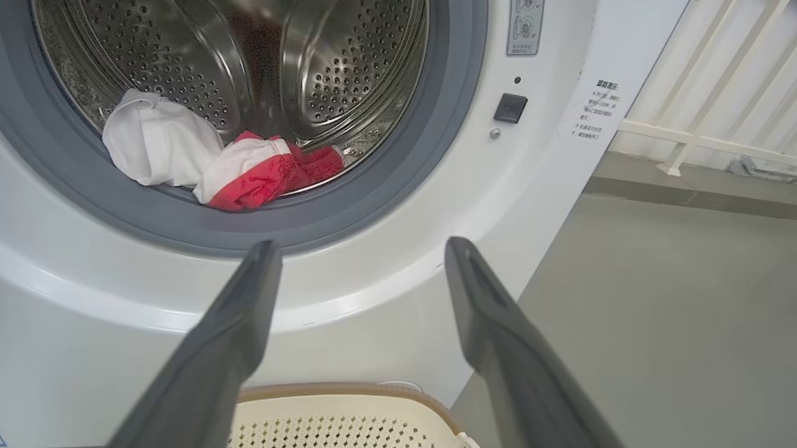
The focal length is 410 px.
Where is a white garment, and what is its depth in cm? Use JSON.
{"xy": [162, 144], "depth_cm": 36.1}
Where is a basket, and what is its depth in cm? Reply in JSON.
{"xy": [344, 440], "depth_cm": 50.1}
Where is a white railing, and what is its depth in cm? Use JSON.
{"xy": [782, 93], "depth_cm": 144.9}
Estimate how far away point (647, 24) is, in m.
0.29
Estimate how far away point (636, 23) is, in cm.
28.7
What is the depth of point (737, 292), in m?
1.10
